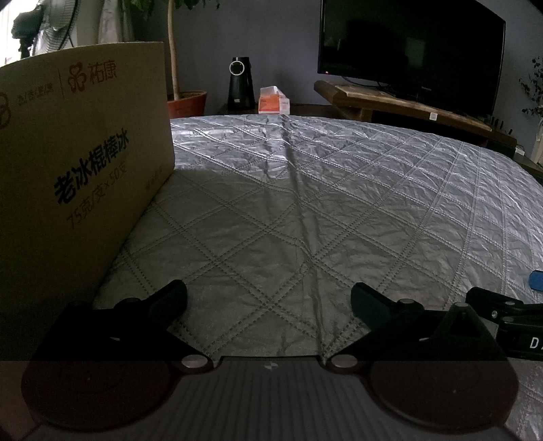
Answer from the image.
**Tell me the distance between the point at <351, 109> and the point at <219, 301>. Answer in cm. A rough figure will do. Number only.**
106

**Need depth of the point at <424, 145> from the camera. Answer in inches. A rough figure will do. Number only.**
16

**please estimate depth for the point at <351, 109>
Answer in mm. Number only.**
970

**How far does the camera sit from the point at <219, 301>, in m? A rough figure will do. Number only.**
0.15

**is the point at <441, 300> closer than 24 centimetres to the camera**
yes

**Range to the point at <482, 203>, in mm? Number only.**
255

